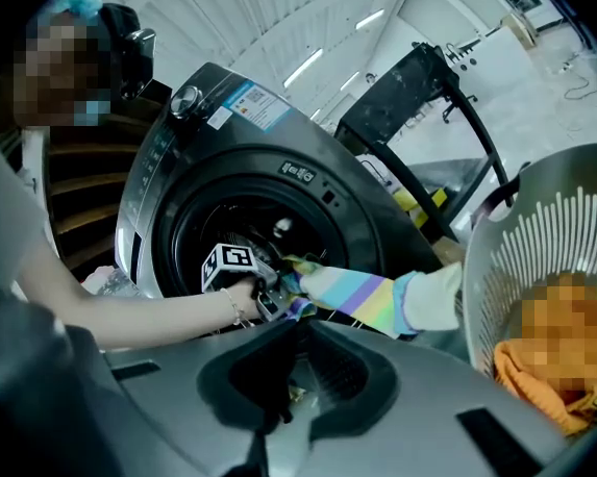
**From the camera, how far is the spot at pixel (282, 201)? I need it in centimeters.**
26.3

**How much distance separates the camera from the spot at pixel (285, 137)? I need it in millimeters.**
225

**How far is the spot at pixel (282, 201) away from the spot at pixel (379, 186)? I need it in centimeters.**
17.1

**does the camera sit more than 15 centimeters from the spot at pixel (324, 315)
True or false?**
true

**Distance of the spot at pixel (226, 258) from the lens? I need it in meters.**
0.247

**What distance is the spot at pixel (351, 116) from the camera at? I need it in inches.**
14.4

